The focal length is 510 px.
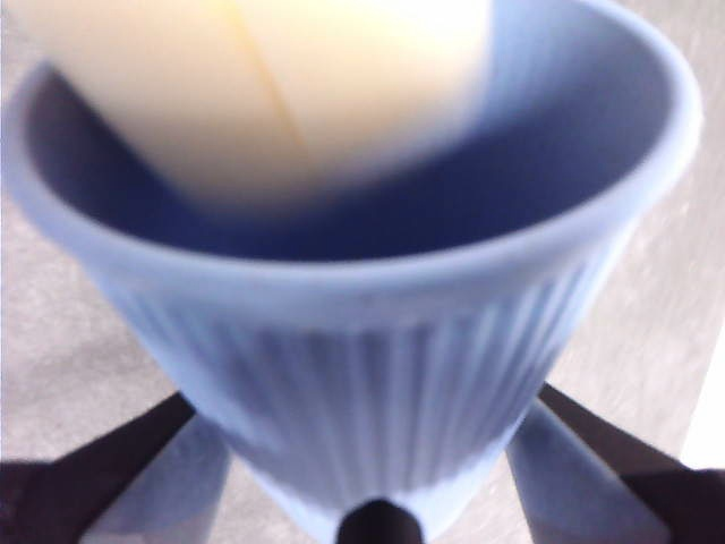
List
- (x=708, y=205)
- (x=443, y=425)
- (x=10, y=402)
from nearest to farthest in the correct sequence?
(x=443, y=425) → (x=10, y=402) → (x=708, y=205)

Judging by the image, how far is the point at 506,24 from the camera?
92 millimetres

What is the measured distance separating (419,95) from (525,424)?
7.6cm

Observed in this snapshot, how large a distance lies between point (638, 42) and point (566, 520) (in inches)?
3.33

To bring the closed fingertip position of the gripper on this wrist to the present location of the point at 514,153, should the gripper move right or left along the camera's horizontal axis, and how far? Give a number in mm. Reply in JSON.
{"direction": "right", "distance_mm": 29}

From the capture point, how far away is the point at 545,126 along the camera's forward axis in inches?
3.75

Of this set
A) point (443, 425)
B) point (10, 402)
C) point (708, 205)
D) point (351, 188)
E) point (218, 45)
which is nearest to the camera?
point (443, 425)

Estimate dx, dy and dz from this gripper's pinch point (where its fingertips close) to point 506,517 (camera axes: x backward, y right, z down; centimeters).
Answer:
(-31.9, 12.0, 19.2)

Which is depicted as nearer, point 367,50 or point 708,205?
point 367,50

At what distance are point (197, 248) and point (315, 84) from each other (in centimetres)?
4.2

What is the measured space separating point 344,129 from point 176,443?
0.073 meters

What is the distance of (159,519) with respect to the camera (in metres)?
0.096

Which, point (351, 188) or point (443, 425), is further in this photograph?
point (351, 188)

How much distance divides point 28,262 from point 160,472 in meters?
0.096

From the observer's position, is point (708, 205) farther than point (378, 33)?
Yes

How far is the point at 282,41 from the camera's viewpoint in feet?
0.318

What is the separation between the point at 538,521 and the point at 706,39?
412mm

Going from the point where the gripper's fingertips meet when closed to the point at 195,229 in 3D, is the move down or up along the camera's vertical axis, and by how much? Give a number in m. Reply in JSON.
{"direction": "up", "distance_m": 0.035}

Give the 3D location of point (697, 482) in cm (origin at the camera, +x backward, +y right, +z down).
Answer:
(-7.6, 4.9, 3.2)

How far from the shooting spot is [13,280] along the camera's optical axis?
154mm

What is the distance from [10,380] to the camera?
16.3 centimetres

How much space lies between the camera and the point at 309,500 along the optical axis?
9.1cm

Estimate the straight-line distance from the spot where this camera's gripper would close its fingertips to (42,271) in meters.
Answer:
0.107

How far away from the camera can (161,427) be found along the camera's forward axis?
10.0cm

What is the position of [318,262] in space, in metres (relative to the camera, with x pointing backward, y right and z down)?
(-0.130, -0.013, -0.002)

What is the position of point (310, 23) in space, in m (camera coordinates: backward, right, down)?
(-0.097, -0.011, -0.047)

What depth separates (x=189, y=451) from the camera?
10.1 centimetres
